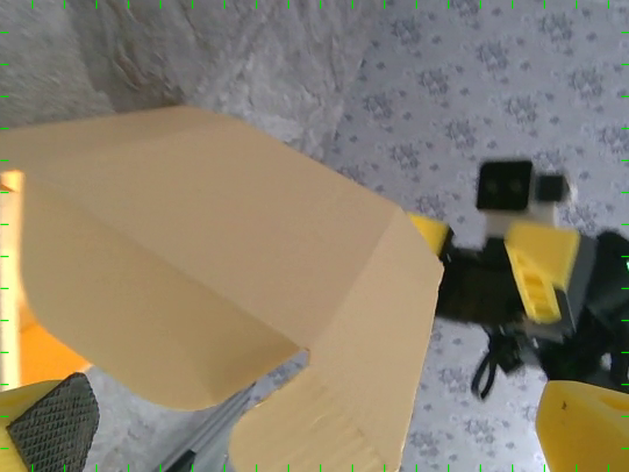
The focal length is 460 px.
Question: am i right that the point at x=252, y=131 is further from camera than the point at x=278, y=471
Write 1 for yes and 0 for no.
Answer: 1

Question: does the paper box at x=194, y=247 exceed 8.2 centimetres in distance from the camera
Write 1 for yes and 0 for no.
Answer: 1

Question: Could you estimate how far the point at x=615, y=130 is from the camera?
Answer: 61 centimetres

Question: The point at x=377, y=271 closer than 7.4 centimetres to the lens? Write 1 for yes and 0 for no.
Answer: 0

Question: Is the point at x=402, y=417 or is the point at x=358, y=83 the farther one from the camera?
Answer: the point at x=358, y=83

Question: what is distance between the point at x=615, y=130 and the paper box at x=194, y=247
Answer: 67 centimetres

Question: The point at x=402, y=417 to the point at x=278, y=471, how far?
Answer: 4 centimetres

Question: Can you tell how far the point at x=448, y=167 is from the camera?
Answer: 67 centimetres

